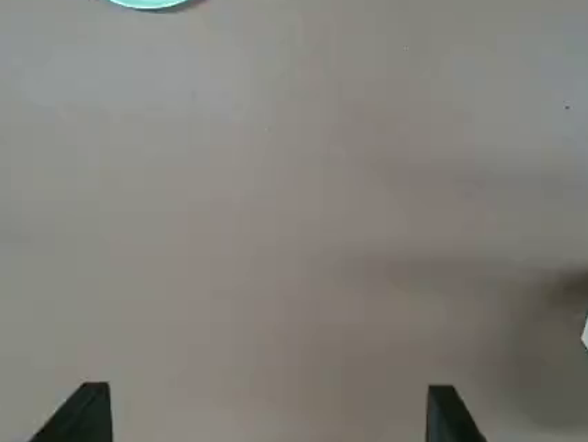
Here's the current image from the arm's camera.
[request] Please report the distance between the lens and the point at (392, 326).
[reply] 57.8 cm
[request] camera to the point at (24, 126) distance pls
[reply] 55.4 cm
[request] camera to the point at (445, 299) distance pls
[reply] 57.0 cm
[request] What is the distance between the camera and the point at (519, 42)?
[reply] 51.6 cm
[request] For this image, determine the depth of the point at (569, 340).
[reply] 57.2 cm
